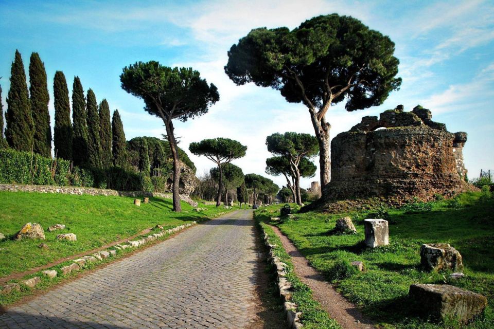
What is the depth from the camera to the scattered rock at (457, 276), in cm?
534.4
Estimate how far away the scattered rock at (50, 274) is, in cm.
683.6
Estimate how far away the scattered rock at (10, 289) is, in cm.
581.2
